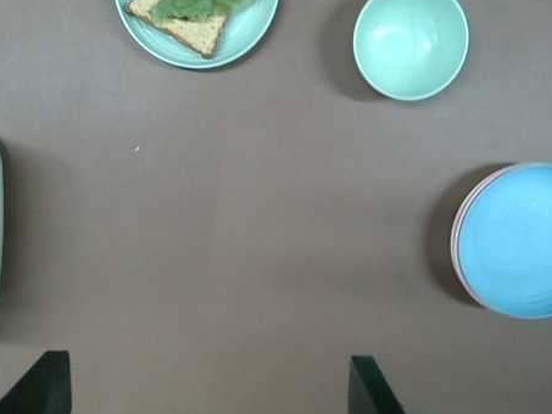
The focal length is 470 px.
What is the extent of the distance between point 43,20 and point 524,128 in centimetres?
62.9

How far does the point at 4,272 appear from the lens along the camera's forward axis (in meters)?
0.605

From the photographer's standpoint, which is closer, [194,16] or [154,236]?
[194,16]

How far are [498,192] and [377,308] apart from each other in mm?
217

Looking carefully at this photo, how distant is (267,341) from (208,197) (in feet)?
0.702

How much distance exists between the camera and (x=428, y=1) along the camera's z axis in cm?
57.0

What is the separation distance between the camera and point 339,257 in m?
0.640

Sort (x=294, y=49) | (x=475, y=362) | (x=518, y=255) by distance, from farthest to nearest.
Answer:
(x=475, y=362)
(x=518, y=255)
(x=294, y=49)

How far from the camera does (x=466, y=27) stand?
56.4 centimetres

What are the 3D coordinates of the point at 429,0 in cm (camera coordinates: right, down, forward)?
(18.1, -24.4, 56.8)

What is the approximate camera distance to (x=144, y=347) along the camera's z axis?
638 mm

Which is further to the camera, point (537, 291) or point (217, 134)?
point (537, 291)

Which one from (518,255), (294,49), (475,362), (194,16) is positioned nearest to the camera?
(194,16)

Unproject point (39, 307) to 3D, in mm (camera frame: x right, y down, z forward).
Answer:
(-321, 137, 617)

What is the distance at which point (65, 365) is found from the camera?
145 mm

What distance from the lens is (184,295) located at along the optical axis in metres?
0.631

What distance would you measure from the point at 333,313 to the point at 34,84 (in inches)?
19.39

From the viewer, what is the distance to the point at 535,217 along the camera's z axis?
63.2cm

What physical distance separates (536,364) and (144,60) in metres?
0.675

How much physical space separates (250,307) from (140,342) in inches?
6.24

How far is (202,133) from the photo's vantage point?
0.600m

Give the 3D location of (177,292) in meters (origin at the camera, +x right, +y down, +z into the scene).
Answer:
(-0.134, 0.116, 0.629)

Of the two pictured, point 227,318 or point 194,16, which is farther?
point 227,318
